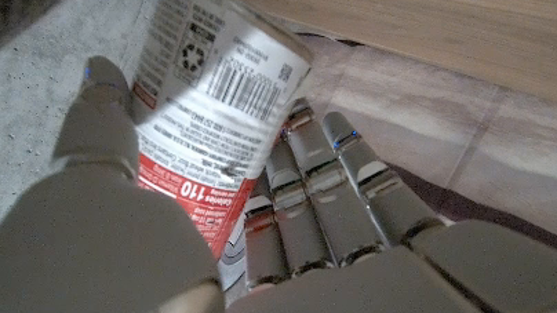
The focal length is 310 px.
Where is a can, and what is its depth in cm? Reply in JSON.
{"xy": [224, 71], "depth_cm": 9.3}
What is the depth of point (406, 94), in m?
0.495
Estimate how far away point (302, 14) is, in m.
0.574
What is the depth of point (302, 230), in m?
0.104
